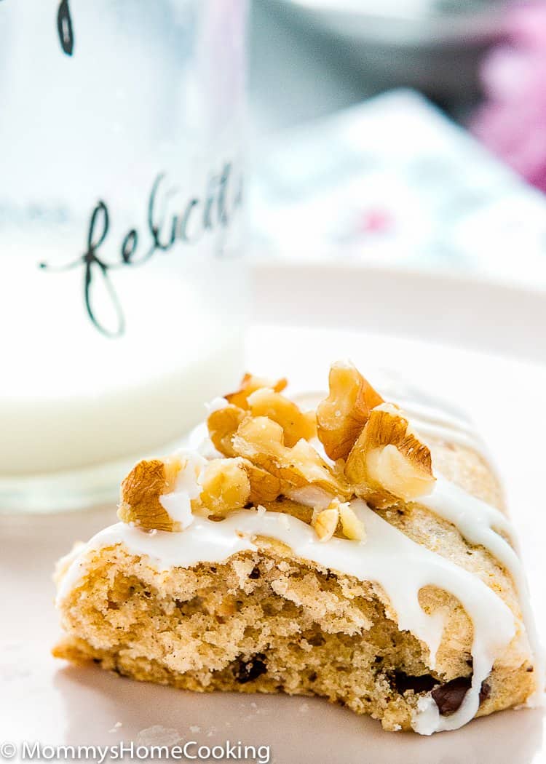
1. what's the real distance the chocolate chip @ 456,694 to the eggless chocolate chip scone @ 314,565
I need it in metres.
roughly 0.031 m
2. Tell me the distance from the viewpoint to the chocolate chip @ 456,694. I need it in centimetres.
Approximately 27.4 cm.
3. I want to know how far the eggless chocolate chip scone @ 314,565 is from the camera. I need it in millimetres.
I'd estimate 271 mm.
